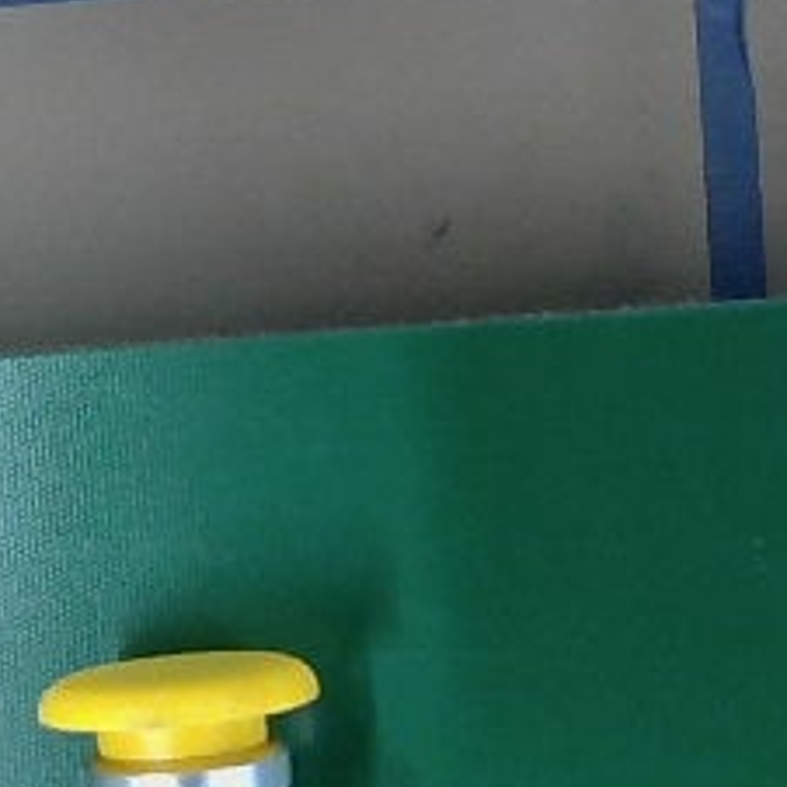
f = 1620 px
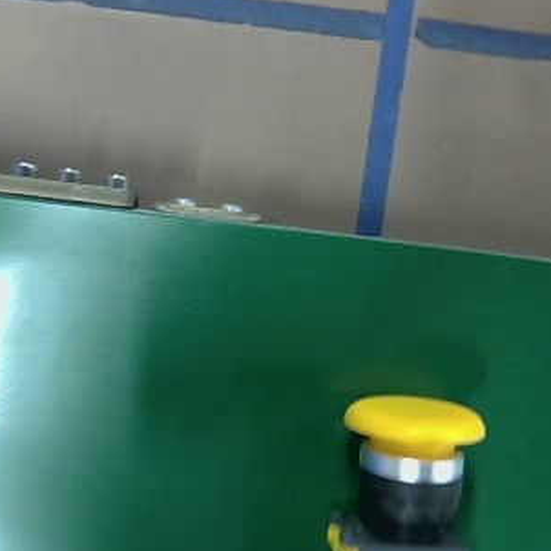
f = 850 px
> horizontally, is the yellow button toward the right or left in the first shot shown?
Left
